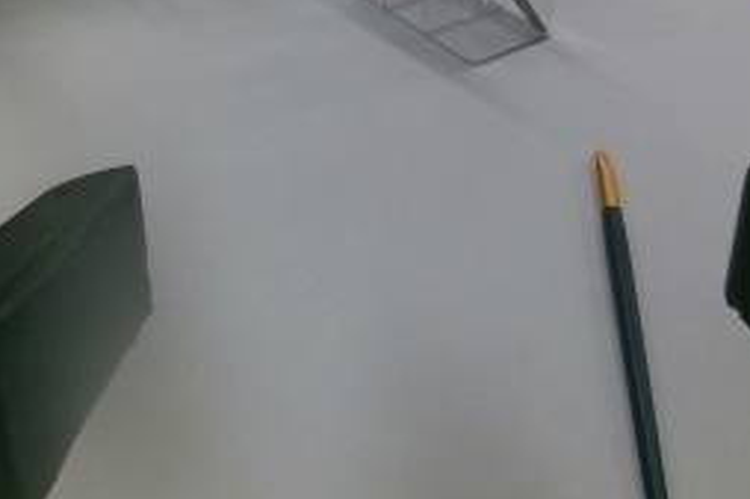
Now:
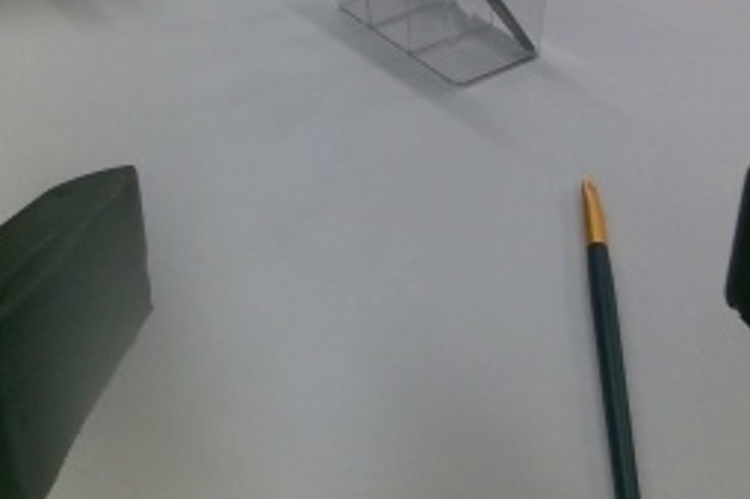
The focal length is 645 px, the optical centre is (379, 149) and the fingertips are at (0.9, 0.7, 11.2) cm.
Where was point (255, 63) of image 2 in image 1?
[275, 45]
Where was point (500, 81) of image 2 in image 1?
[514, 60]
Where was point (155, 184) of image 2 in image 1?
[162, 176]
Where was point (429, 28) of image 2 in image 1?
[444, 10]
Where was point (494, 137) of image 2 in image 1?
[508, 115]
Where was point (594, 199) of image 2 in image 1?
[608, 169]
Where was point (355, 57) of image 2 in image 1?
[372, 38]
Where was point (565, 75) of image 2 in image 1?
[576, 55]
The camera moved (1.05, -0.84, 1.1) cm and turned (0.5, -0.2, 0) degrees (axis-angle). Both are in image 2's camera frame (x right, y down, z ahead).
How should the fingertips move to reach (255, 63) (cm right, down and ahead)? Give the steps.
Match in image 1: (275, 45)
Lens distortion: small
Without the rotation = (275, 45) rotated by (-0.5, 0.2, 0) degrees = (277, 51)
Disparity in x = 277 - 255 = 22 px
Pixels from centre = 277 - 379 = -102 px
Depth = (focal length * move right - pixels from centre * move ahead) / disparity = (645 * 1.05 - (-102) * 1.1) / 22 = (677.25 - (-112.2)) / 22 = 789.45 / 22 = 35.9 cm
Right of the camera = (x - centre x) * depth / focal length = (255 - 379) * 35.9 / 645 = -6.9 cm
Down from the camera = (y - centre y) * depth / focal length = (63 - 149) * 35.9 / 645 = -4.8 cm
From the fingertips = (right, down, depth) - fingertips = (-6.9, -4.8, 35.9) - (0.9, 0.7, 11.2) = (-7.8, -5.5, 24.7) cm
Between the fingers? no
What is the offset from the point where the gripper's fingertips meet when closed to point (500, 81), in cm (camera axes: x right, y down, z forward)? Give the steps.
Match in image 1: (514, 60)
Lens distortion: small
Without the rotation = (514, 60) rotated by (-0.5, 0.2, 0) degrees = (516, 66)
Disparity in x = 516 - 500 = 16 px
Pixels from centre = 516 - 379 = 137 px
Depth = (focal length * move right - pixels from centre * move ahead) / disparity = (645 * 1.05 - 137 * 1.1) / 16 = (677.25 - 150.7) / 16 = 526.55 / 16 = 32.9 cm
Right of the camera = (x - centre x) * depth / focal length = (500 - 379) * 32.9 / 645 = 6.2 cm
Down from the camera = (y - centre y) * depth / focal length = (81 - 149) * 32.9 / 645 = -3.5 cm
From the fingertips = (right, down, depth) - fingertips = (6.2, -3.5, 32.9) - (0.9, 0.7, 11.2) = (5.3, -4.2, 21.7) cm
Between the fingers? no
